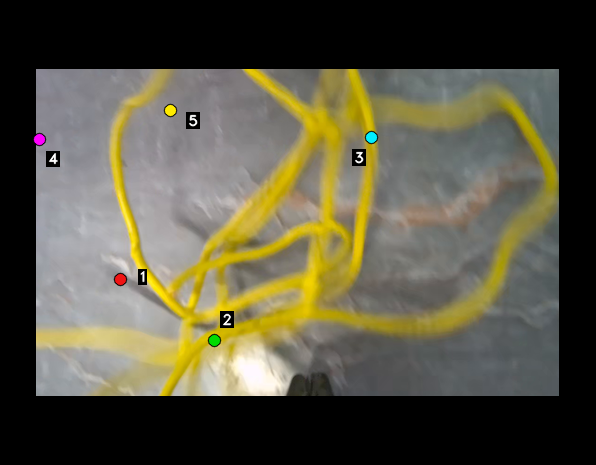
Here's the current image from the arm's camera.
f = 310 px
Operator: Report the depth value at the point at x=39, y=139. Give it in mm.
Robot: About 134 millimetres.
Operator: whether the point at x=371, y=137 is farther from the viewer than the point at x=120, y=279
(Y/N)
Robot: N
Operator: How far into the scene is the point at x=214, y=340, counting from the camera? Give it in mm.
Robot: About 112 millimetres from the camera.
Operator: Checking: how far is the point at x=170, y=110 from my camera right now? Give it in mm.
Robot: 119 millimetres or so.
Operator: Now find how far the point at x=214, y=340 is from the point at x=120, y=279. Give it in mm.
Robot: Estimated: 43 millimetres.
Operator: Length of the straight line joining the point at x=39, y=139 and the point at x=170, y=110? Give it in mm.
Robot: I get 62 millimetres.
